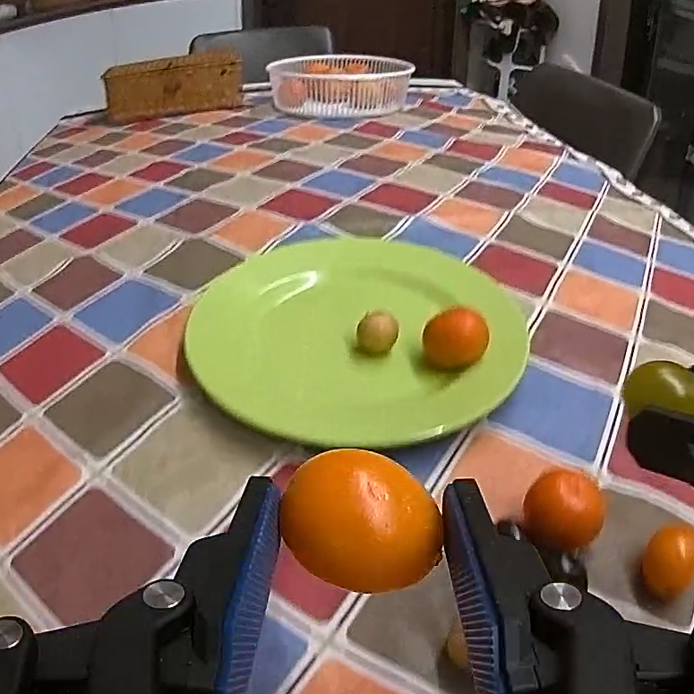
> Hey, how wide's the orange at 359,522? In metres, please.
0.034
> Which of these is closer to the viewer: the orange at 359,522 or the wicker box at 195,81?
orange
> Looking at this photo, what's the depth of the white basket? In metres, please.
0.829
